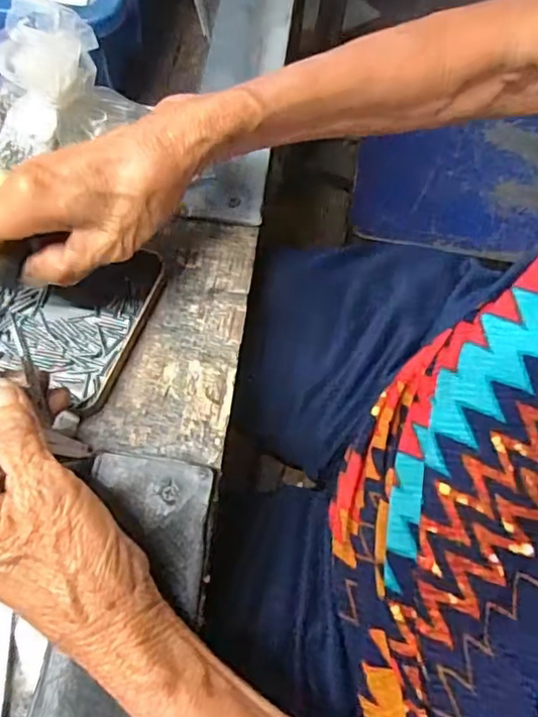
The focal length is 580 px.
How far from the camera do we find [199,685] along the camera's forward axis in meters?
0.213

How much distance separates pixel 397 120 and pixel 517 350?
0.450 feet

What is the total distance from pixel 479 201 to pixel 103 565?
0.936m

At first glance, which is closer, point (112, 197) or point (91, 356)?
point (112, 197)

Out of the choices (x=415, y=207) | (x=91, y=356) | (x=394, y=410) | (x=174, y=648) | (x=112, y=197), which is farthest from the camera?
(x=415, y=207)

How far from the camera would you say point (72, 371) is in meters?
0.299

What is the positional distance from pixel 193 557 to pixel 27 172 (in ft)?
0.594

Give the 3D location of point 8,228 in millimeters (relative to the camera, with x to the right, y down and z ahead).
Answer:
(-115, -57, 245)

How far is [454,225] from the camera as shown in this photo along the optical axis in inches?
38.60

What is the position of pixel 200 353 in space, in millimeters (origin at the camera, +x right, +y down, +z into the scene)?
(-37, -3, 309)

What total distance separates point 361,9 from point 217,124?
1.366 m

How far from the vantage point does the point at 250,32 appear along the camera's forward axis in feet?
1.299

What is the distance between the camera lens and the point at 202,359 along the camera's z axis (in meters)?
0.308

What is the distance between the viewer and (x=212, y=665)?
22.4cm

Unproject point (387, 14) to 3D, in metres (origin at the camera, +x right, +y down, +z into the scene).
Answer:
(0.293, -0.855, 1.387)

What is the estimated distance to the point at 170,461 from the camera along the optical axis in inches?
10.93

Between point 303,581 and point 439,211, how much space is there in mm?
759

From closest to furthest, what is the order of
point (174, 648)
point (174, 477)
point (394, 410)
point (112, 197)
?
1. point (174, 648)
2. point (112, 197)
3. point (174, 477)
4. point (394, 410)

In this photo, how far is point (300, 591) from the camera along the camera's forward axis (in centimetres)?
38.0

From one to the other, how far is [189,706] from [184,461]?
10.5 centimetres

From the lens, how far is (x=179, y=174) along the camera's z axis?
0.254 meters

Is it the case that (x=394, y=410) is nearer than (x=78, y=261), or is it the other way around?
(x=78, y=261)

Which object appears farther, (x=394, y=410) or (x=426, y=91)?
(x=394, y=410)
